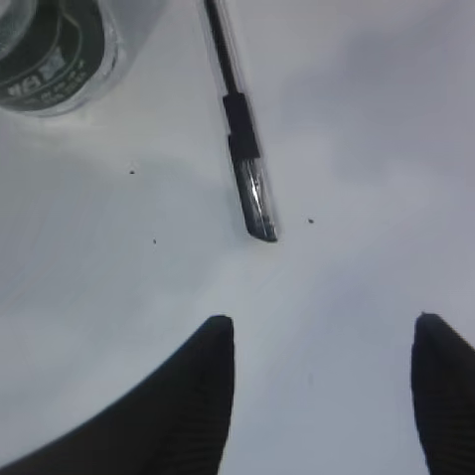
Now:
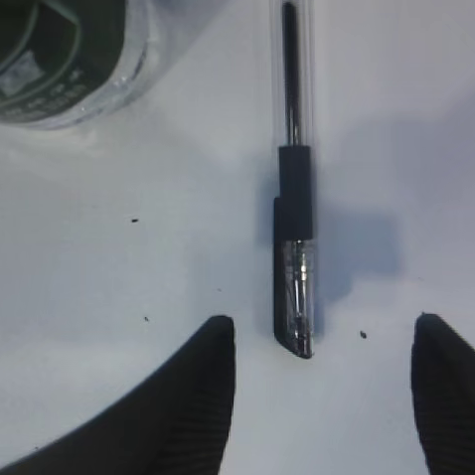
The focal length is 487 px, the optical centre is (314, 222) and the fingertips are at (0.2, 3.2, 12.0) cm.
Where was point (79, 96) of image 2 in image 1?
[82, 82]
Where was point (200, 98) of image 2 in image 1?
[160, 77]
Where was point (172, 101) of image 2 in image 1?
[141, 83]
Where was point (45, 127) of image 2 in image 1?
[58, 112]
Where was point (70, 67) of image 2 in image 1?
[78, 58]
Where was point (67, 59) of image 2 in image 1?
[76, 52]
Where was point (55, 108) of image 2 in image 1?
[69, 92]
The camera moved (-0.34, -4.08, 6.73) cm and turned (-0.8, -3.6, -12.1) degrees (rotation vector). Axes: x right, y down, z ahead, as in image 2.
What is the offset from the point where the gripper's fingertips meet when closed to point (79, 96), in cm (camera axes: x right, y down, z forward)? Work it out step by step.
Same point in image 1: (82, 82)
Lens distortion: small
Corrected for the turn = (82, 82) rotated by (0.8, 3.6, 12.1) degrees = (151, 37)
Shift in x = 151 − 79 = 72 px
Pixels from centre = 151 − 314 = -163 px
Depth = (focal length × move right − pixels from centre × move ahead) / shift = (487 × (-0.34) − (-163) × 6.73) / 72 = (-165.58 − (-1096.99)) / 72 = 931.41 / 72 = 12.9 cm
Right of the camera = (x − centre x) × depth / focal length = (79 − 314) × 12.9 / 487 = -6.2 cm
Down from the camera = (y − centre y) × depth / focal length = (96 − 222) × 12.9 / 487 = -3.3 cm
From the fingertips = (right, down, depth) − fingertips = (-6.2, -3.3, 12.9) − (0.2, 3.2, 12.0) = (-6.4, -6.5, 0.9) cm
Between the fingers? no
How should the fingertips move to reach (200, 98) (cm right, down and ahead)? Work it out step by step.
Same point in image 1: (160, 77)
Lens distortion: small
Corrected for the turn = (160, 77) rotated by (0.8, 3.6, 12.1) degrees = (226, 46)
Shift in y = 46 − 98 = -52 px
Pixels from centre = 46 − 222 = -176 px
Depth = (focal length × move down − pixels from centre × move ahead) / shift = (487 × (-4.08) − (-176) × 6.73) / (-52) = (-1986.96 − (-1184.48)) / (-52) = -802.48 / (-52) = 15.4 cm
Right of the camera = (x − centre x) × depth / focal length = (200 − 314) × 15.4 / 487 = -3.6 cm
Down from the camera = (y − centre y) × depth / focal length = (98 − 222) × 15.4 / 487 = -3.9 cm
From the fingertips = (right, down, depth) − fingertips = (-3.6, -3.9, 15.4) − (0.2, 3.2, 12.0) = (-3.8, -7.1, 3.4) cm
Between the fingers? no
